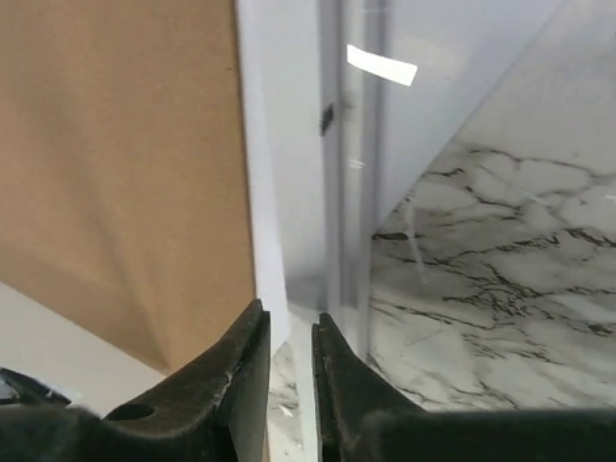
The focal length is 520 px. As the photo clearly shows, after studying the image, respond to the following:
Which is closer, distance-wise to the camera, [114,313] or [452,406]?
[452,406]

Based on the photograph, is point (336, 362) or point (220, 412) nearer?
point (220, 412)

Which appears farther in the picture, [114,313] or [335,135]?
[114,313]

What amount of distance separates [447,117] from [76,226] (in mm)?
183

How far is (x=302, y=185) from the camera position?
0.147 m

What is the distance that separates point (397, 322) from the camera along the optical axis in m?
0.160

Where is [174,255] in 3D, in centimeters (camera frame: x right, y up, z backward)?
(-5.3, -1.0, -20.4)

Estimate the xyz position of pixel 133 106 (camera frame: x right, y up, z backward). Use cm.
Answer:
(-5.5, 3.9, -16.4)

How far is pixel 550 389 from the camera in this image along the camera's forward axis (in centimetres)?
14.2

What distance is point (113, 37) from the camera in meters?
0.150

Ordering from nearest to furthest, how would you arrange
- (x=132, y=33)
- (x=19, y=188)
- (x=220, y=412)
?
(x=220, y=412) < (x=132, y=33) < (x=19, y=188)

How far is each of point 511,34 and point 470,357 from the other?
0.093 m

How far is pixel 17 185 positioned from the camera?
240 millimetres

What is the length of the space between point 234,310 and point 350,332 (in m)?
0.052

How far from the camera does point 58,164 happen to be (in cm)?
21.0

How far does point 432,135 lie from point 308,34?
1.43 inches

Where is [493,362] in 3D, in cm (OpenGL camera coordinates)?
(5.4, -3.9, -14.8)

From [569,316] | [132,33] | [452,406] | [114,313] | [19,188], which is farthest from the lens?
[114,313]

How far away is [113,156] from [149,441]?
160 mm

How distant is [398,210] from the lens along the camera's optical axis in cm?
13.4

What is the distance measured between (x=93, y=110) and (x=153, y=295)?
92 millimetres

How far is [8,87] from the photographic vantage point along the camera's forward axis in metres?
0.195

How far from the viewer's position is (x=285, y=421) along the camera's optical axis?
245mm
